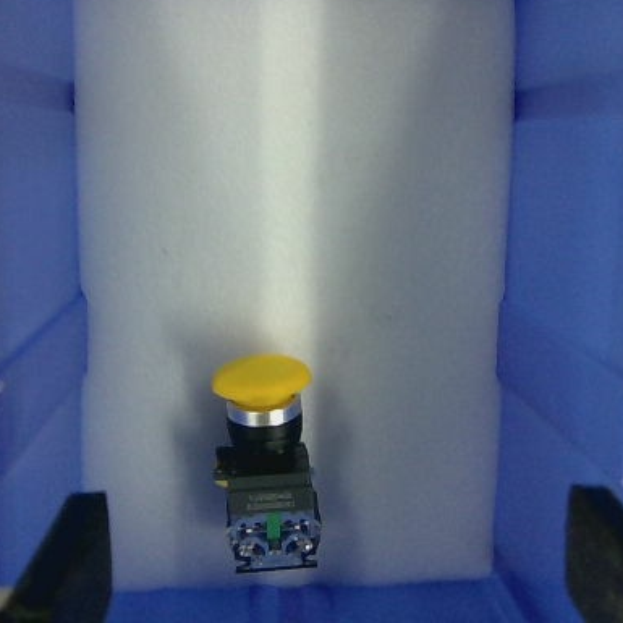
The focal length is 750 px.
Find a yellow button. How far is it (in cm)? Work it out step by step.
Location: (262, 381)
Endpoints: (212, 382), (308, 382)
Span in the image = 308 - 212 = 96 px
True span ≈ 3.7 cm
Depth = focal length × true span / span in the image = 750 × 3.7 / 96 = 28.9 cm
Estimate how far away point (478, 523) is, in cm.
32.0
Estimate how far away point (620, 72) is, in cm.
22.0
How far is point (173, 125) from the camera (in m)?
0.296
